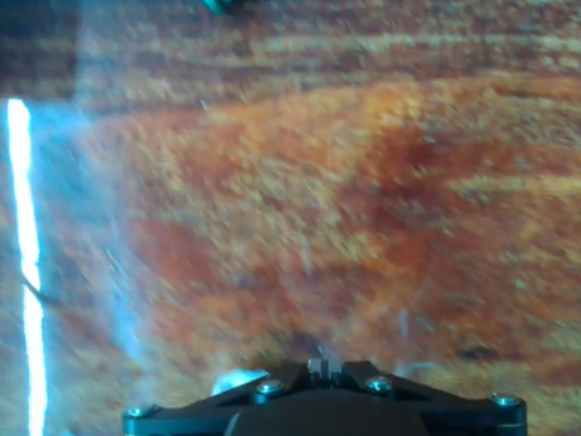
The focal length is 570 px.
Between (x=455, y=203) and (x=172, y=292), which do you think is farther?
(x=172, y=292)

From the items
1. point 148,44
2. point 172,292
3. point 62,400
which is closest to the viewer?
point 148,44

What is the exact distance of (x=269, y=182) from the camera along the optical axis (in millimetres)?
283

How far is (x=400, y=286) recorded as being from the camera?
0.284m

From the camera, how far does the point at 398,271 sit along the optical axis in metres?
0.283

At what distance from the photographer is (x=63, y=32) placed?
28.4cm

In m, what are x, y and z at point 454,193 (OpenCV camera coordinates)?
(0.079, -0.012, 0.270)

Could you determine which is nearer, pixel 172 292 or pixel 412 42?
pixel 412 42

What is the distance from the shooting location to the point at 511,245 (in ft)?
0.888

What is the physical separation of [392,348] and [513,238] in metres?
0.083

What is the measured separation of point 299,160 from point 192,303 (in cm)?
9.5

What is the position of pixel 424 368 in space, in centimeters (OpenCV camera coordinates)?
(6.9, 7.8, 29.2)

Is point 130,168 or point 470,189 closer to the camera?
point 470,189

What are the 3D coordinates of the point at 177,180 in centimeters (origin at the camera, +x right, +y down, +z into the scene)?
(-5.7, -1.9, 29.0)

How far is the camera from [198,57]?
0.276 m

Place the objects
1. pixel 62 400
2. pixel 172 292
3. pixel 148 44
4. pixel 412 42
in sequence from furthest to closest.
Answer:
1. pixel 62 400
2. pixel 172 292
3. pixel 148 44
4. pixel 412 42

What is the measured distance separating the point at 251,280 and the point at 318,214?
0.163ft

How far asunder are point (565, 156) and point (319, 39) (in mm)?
127

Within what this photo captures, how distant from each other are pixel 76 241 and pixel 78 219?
1.2cm

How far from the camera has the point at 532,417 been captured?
0.947 ft

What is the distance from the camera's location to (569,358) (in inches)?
10.98

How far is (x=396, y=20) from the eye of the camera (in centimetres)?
25.7

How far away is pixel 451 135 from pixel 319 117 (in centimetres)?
6.4
